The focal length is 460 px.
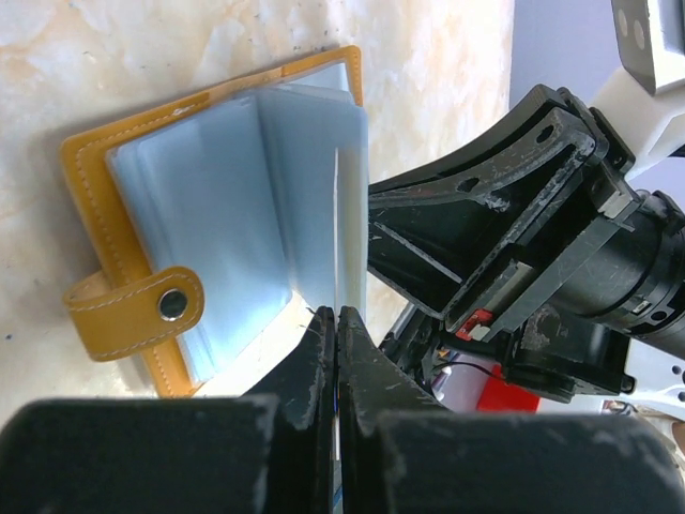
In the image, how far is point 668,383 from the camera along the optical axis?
335 mm

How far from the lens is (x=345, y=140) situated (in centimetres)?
15.3

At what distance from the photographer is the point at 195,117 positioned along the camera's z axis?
0.512 feet

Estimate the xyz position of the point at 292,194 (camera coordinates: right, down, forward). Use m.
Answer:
(-0.020, -0.025, 0.184)

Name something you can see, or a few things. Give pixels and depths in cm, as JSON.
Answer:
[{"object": "thin pale credit card", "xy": [338, 237], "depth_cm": 16.5}]

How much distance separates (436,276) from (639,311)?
0.285ft

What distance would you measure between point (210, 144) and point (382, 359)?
0.10 m

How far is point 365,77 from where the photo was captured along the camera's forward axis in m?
0.26

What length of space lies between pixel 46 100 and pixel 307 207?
0.09m

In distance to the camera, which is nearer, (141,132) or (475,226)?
(141,132)

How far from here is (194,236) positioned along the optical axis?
16.3cm

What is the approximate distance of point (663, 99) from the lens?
159 millimetres

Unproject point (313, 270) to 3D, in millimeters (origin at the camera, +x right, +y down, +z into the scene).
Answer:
(-13, 6, 196)

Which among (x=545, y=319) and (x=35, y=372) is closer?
(x=35, y=372)

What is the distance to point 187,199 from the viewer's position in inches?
6.19

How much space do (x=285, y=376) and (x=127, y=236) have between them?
84mm

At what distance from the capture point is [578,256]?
17.4cm

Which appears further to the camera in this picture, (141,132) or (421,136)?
(421,136)
